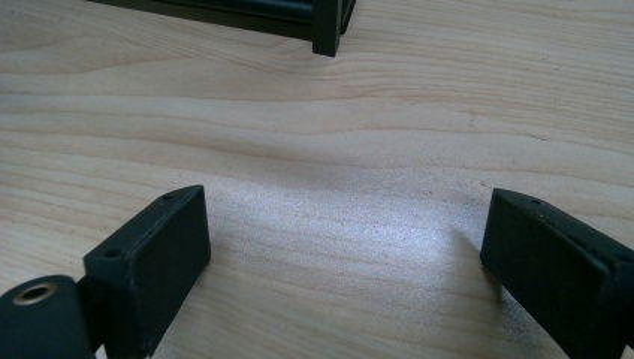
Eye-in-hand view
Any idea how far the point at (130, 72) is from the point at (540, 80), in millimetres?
211mm
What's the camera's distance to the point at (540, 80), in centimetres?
16.1cm
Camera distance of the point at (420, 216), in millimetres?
133mm
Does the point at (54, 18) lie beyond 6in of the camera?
yes
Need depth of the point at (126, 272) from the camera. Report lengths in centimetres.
6.1cm
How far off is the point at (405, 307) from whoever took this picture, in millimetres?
119mm
